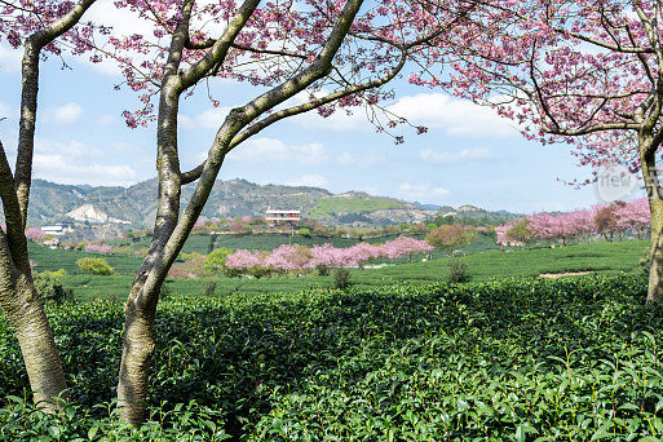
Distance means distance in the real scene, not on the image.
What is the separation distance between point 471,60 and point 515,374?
6.56 metres

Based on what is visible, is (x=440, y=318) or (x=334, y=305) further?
(x=334, y=305)

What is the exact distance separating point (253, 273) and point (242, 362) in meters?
27.5

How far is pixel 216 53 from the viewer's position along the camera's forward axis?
208 inches

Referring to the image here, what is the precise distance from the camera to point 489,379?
399cm

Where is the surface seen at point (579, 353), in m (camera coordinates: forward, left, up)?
(4.80, -2.26, -1.20)

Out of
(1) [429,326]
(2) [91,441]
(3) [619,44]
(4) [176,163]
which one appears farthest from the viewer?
(3) [619,44]

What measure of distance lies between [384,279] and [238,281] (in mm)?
5792

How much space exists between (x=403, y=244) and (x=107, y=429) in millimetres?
38674

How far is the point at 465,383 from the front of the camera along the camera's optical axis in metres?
3.97

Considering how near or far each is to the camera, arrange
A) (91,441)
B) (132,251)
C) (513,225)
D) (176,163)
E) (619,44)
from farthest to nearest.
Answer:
1. (132,251)
2. (513,225)
3. (619,44)
4. (176,163)
5. (91,441)

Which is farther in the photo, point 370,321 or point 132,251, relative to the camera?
point 132,251

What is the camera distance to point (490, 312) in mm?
7695

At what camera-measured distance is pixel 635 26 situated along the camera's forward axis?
379 inches

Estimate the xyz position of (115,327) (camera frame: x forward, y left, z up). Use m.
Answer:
(7.94, 3.04, -1.49)

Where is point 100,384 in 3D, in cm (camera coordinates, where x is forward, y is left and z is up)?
(567, 231, -162)

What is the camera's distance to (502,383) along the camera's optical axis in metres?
3.80

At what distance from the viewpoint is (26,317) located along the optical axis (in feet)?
15.7

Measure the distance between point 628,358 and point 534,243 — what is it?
54.9 metres

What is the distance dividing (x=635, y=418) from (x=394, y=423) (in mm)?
1541

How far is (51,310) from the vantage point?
35.2 feet

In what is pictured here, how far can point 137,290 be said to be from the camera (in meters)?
4.93

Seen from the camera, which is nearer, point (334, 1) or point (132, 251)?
point (334, 1)
